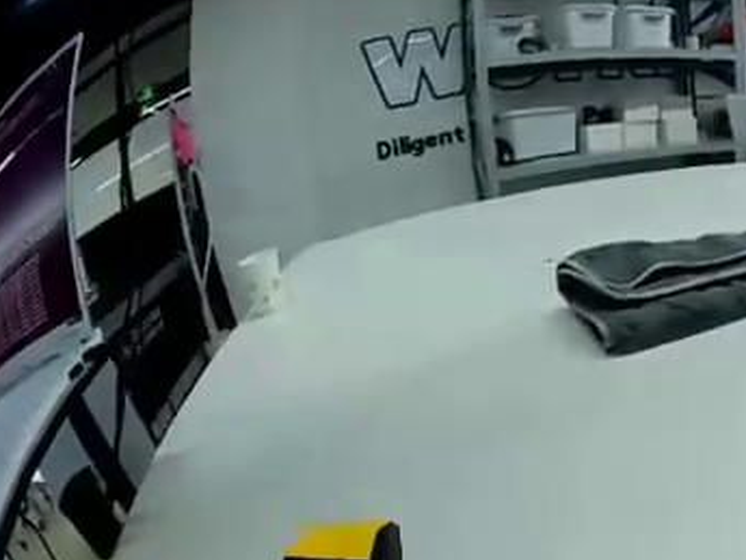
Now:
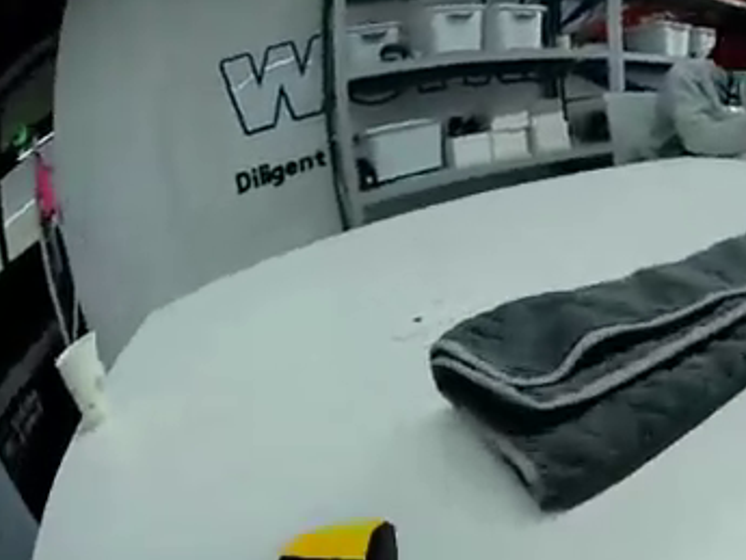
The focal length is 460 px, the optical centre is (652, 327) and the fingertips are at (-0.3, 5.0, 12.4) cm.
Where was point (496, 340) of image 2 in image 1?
[600, 261]
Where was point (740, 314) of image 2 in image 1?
out of view
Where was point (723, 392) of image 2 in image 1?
[734, 312]
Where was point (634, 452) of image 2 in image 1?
[665, 332]
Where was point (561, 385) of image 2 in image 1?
[633, 289]
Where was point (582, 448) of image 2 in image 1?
[637, 323]
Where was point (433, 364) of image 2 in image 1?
[558, 272]
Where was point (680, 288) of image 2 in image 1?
[725, 246]
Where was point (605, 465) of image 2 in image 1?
[647, 335]
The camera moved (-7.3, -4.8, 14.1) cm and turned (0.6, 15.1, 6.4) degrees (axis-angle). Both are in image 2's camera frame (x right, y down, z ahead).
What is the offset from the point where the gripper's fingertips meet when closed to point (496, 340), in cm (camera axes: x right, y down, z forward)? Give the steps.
In image 1: (600, 261)
Lens distortion: small
With the camera's turn undone = (600, 261) rotated by (-0.6, -15.1, -6.4) degrees = (463, 275)
Shift in y = 275 - 340 = -65 px
Pixels from centre = 275 - 327 = -52 px
Depth = (focal length · move down - pixels from centre · move ahead) / shift = (460 · (-4.8) - (-52) · 14.1) / (-65) = (-2208 - (-733.2)) / (-65) = -1474.8 / (-65) = 22.7 cm
Right of the camera ≈ -8.1 cm
Down from the camera ≈ 0.7 cm
From the fingertips = (right, down, depth) - fingertips = (-8.1, 0.7, 22.7) - (-0.3, 5.0, 12.4) = (-7.8, -4.3, 10.3) cm
Between the fingers? no
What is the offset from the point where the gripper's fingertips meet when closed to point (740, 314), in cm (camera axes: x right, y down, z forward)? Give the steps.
In image 1: out of view, so can't triangulate
Depth by eye ≈ 28.5 cm
Right of the camera = (x - centre x) · depth / focal length = (740 - 652) · 28.5 / 460 = 5.5 cm
Down from the camera = (y - centre y) · depth / focal length = (314 - 327) · 28.5 / 460 = -0.8 cm
From the fingertips = (right, down, depth) - fingertips = (5.5, -0.8, 28.5) - (-0.3, 5.0, 12.4) = (5.8, -5.8, 16.1) cm
Between the fingers? no
